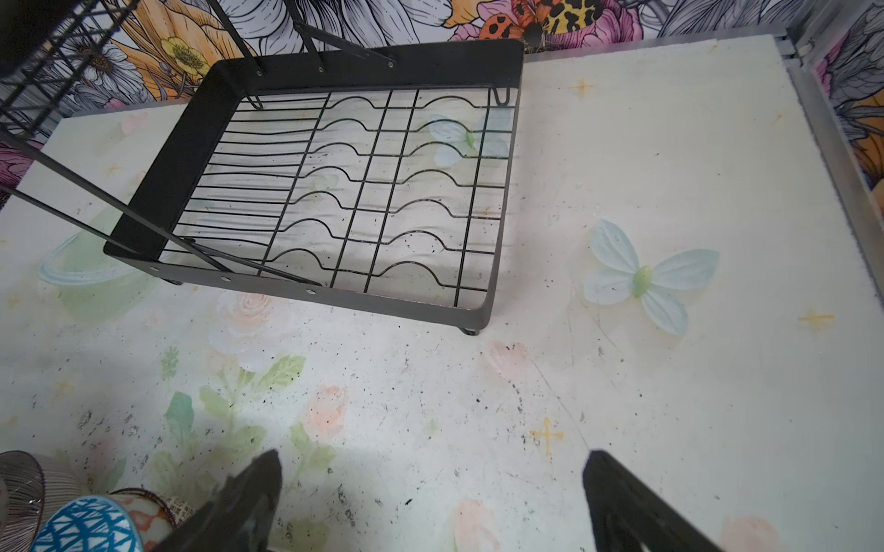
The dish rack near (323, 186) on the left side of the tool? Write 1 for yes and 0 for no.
1
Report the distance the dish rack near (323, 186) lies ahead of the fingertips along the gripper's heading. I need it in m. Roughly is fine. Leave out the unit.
0.31
